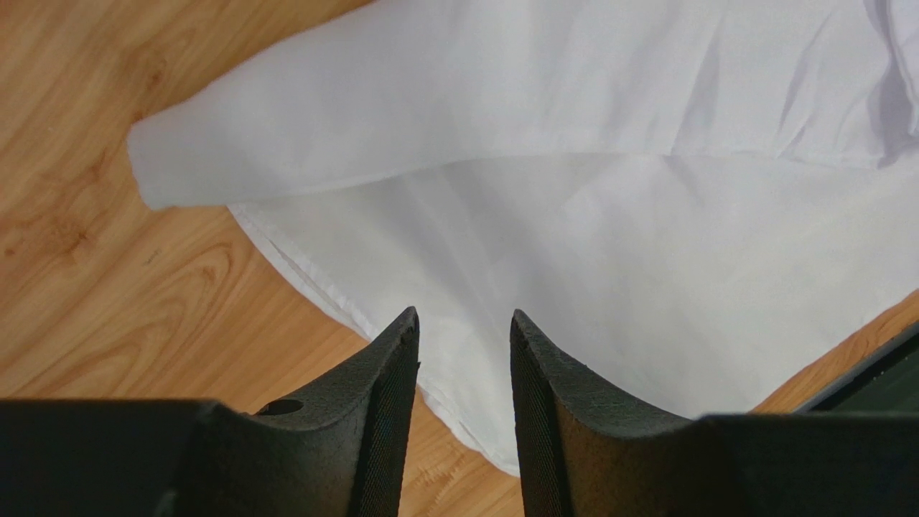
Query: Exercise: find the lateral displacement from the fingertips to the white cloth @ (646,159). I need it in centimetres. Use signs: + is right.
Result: +10.1
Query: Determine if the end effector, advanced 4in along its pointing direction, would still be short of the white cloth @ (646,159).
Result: yes
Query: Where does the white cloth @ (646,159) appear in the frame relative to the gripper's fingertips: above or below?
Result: above
